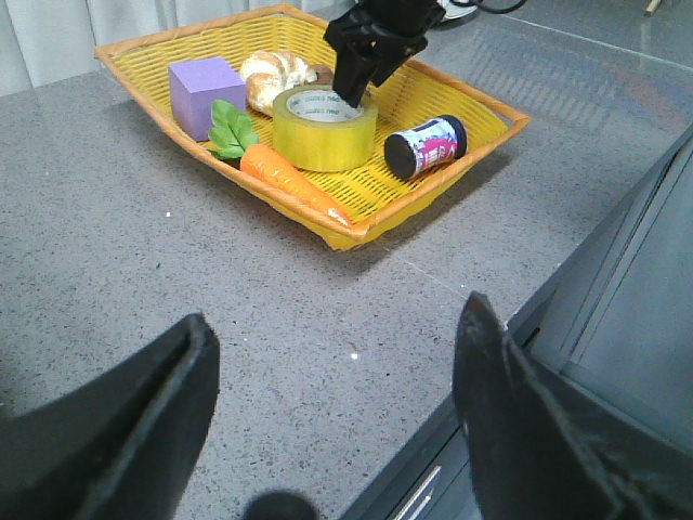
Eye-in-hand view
The tape at pixel [323, 128] and the point at [193, 441] sit about 44.6 cm from each other.
The tape at pixel [323, 128] sits 51.7 cm from the camera.
The distance separating the point at [432, 283] and the point at [501, 182] is roughly 18.3 cm.
Looking through the camera, the point at [432, 283] is about 44.5 cm away.
Looking through the camera, the point at [193, 441] is about 9.4 cm away.
The distance between the lens and the point at [493, 345] is 9.8 cm.
Taking the point at [343, 20] as the reference, the point at [501, 182] is farther away by 9.2 cm.
